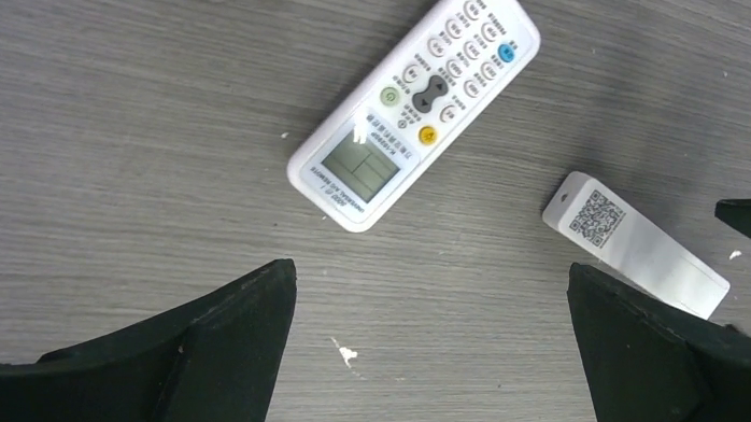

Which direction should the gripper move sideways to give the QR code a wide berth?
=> left
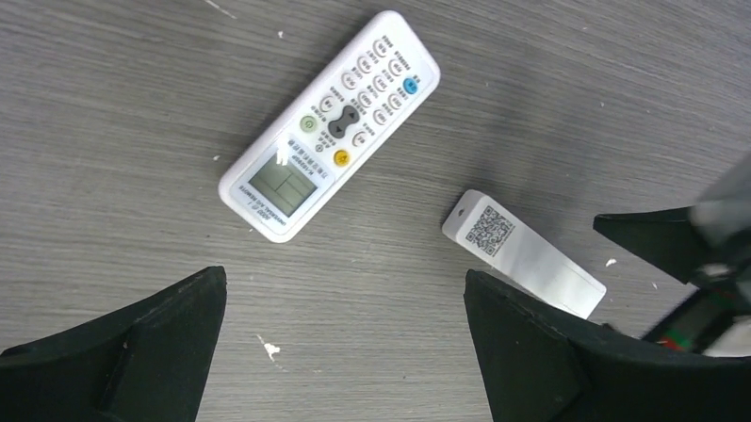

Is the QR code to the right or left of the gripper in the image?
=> right
